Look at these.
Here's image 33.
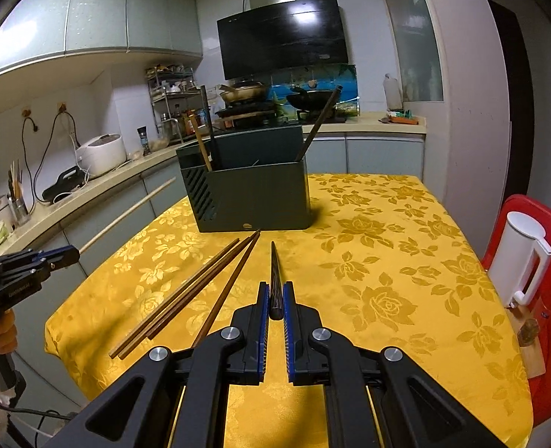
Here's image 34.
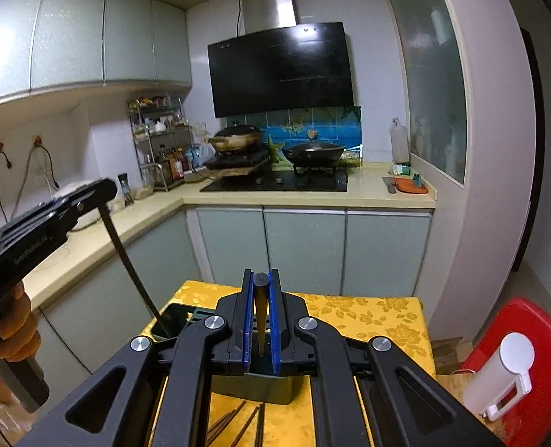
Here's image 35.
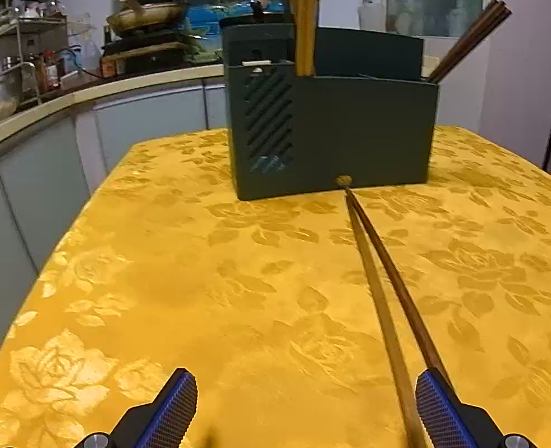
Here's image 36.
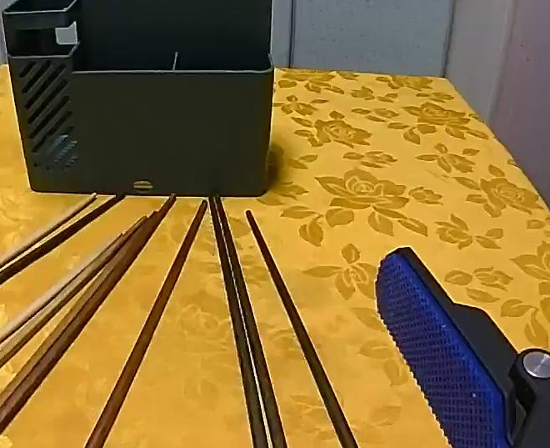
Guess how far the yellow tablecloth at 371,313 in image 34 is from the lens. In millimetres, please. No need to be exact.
Approximately 497 mm.
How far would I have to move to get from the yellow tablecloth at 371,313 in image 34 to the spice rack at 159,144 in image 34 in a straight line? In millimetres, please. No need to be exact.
Approximately 1450 mm.
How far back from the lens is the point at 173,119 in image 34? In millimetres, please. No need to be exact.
Approximately 1379 mm.
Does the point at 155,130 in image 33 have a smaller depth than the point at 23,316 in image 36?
No.
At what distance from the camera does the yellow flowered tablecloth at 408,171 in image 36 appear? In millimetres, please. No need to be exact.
Approximately 492 mm.
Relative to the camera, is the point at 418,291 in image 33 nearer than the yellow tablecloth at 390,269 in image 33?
Yes.
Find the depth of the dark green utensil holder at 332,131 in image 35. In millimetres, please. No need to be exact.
Approximately 313 mm.
